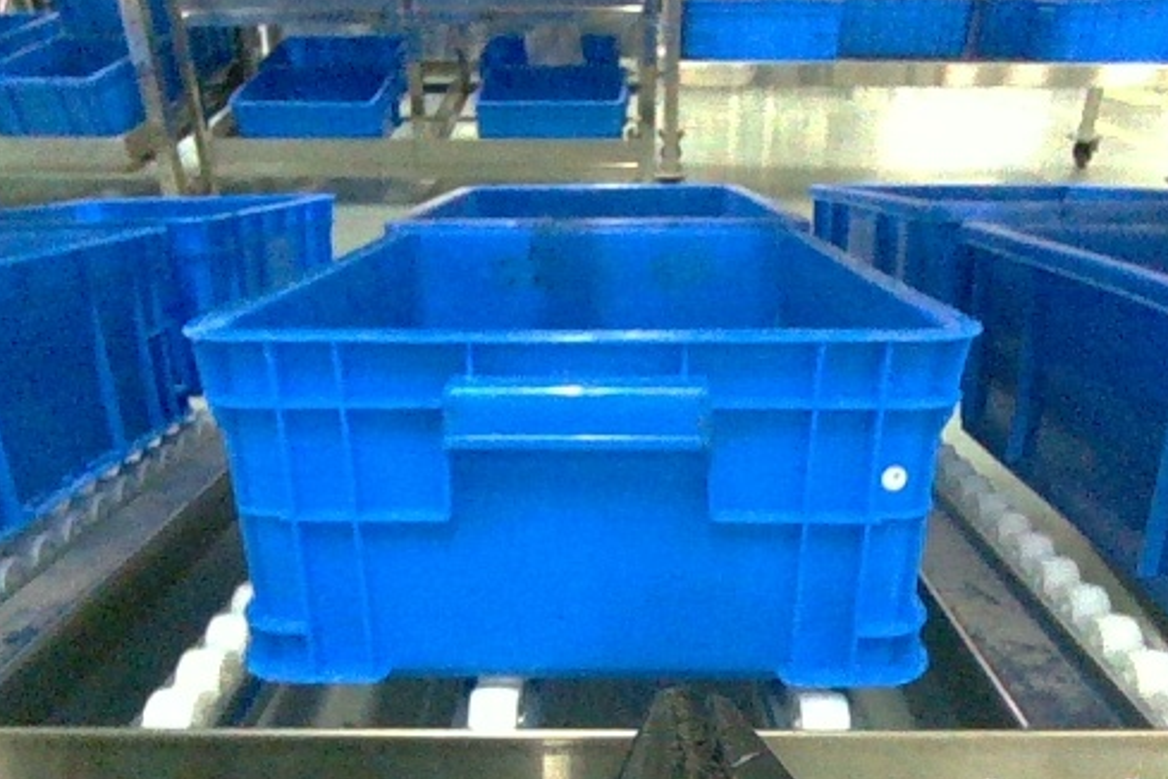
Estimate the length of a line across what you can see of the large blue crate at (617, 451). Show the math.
True size ≈ 28.3 cm
Endpoints: (229, 450), (934, 453)
Apparent size = sqrt((934 - 229)^2 + (453 - 450)^2) = 705 px
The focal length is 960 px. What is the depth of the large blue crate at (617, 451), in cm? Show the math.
Distance from the camera = focal length * true size / apparent size = 960 * 28.3 / 705 = 38.5 cm
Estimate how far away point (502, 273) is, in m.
0.781
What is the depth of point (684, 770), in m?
0.083
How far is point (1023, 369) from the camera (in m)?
0.668
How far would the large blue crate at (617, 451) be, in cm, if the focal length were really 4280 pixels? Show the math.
Distance from the camera = focal length * true size / apparent size = 4280 * 28.3 / 705 = 171.8 cm
